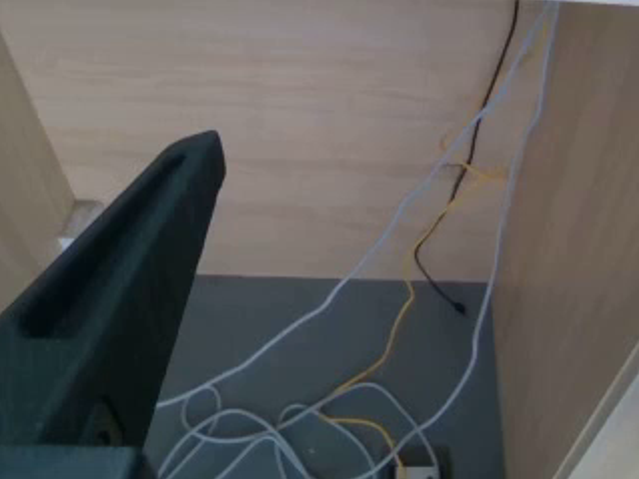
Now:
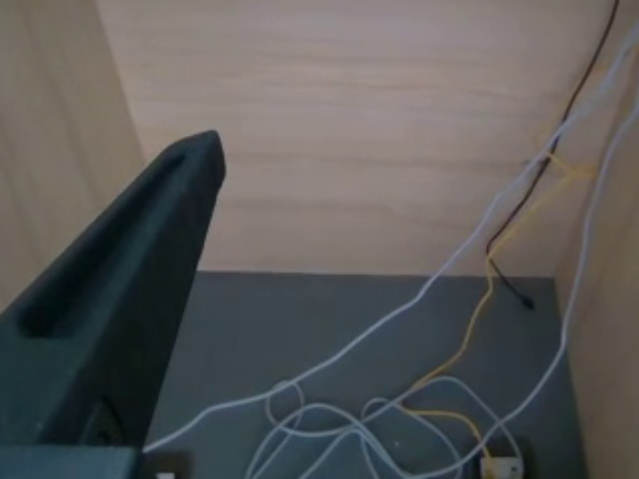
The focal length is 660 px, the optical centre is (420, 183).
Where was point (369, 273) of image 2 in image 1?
[299, 276]
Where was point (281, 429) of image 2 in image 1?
[194, 435]
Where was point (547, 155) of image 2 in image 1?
[466, 158]
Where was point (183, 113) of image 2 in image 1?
[88, 112]
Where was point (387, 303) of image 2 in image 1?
[314, 307]
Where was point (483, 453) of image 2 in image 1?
[396, 462]
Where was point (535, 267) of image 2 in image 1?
[464, 272]
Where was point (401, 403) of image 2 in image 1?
[319, 410]
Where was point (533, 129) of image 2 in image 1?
[447, 132]
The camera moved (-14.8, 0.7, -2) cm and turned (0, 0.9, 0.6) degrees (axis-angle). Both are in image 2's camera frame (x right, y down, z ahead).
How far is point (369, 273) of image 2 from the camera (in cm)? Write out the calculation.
In image 1: (299, 276)
Lens distortion: small
Without the rotation = (299, 276) rotated by (0, -0.9, -0.6) degrees = (289, 278)
Shift in x = 289 - 369 = -80 px
Pixels from centre = 289 - 420 = -131 px
Depth = (focal length * move right - pixels from centre * move ahead) / shift = (660 * (-14.8) - (-131) * (-2)) / (-80) = (-9768 - 262) / (-80) = -10030 / (-80) = 125.4 cm
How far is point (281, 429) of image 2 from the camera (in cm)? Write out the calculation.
In image 1: (194, 435)
Lens distortion: small
Without the rotation = (194, 435) rotated by (0, -0.9, -0.6) degrees = (185, 439)
Shift in x = 185 - 281 = -96 px
Pixels from centre = 185 - 420 = -235 px
Depth = (focal length * move right - pixels from centre * move ahead) / shift = (660 * (-14.8) - (-235) * (-2)) / (-96) = (-9768 - 470) / (-96) = -10238 / (-96) = 106.6 cm
